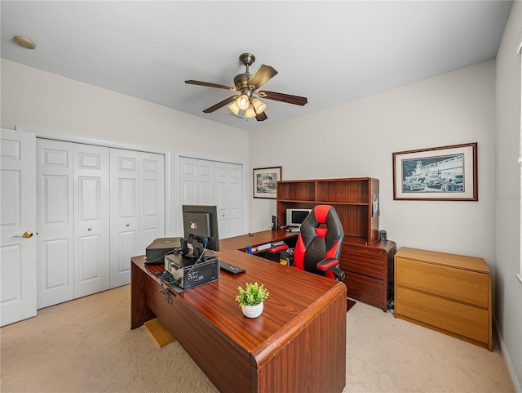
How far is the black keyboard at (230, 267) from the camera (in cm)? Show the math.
Edges: (219, 261), (245, 272)
Physical size ≈ 22.1 cm
Size in the image = √((245 − 219)² + (272 − 261)²) = 28 px
Focal length ≈ 220 px
Distance from the camera = focal length × physical size ÷ size in the image = 220 × 22.1 ÷ 28 = 173.6 cm
